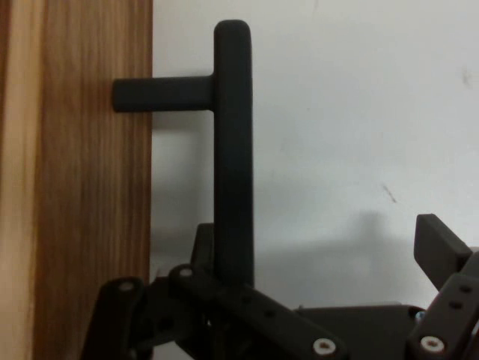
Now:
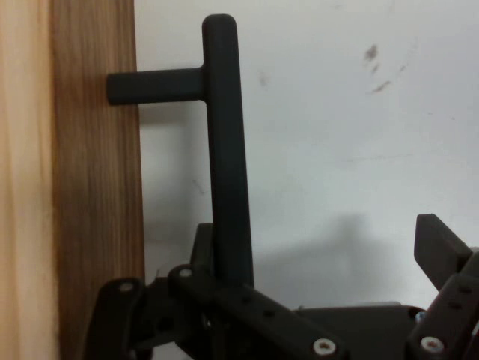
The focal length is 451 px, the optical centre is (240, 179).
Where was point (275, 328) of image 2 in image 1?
on the gripper
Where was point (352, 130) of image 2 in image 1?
out of view
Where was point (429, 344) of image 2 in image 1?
on the gripper
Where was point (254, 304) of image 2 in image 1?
on the gripper
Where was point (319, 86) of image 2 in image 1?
out of view
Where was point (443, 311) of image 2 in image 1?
on the gripper
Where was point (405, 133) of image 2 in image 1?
out of view
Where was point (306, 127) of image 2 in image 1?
out of view
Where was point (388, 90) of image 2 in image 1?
out of view
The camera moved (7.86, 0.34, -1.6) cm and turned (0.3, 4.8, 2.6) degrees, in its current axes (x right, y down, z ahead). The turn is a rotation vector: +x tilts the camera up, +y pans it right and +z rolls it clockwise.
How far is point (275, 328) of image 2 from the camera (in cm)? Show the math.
Same point in image 1: it moves with the camera, so can't triangulate
Estimated depth ≈ 10.1 cm
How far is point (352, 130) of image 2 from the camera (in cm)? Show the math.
Same point in image 1: out of view, so can't triangulate
Estimated depth ≈ 24.0 cm
